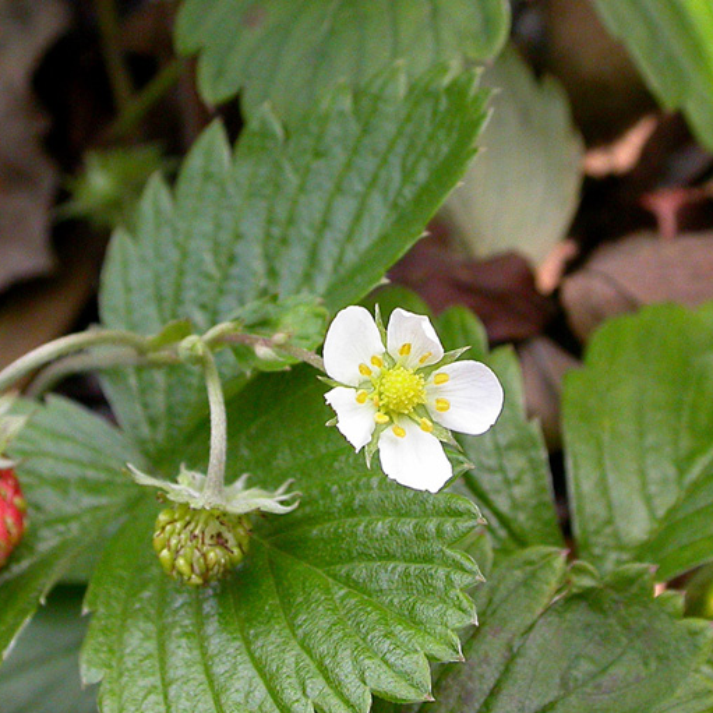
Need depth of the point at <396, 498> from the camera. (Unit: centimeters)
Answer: 12.6 cm
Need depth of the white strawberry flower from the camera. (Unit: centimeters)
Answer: 12.4 cm
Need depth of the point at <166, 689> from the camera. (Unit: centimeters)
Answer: 12.6 cm
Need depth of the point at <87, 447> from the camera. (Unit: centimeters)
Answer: 15.3 cm
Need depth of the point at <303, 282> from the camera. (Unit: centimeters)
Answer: 14.5 cm
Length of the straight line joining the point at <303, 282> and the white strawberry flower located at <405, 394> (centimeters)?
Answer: 2.5 cm
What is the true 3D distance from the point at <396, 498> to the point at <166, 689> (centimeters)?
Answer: 2.5 cm
